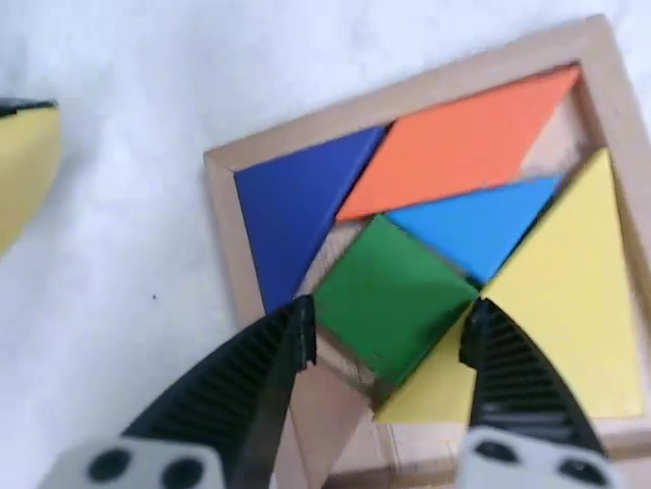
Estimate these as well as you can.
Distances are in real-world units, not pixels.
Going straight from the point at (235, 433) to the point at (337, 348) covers 77 mm.
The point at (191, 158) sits 167 mm from the camera.
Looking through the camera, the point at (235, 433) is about 85 mm away.
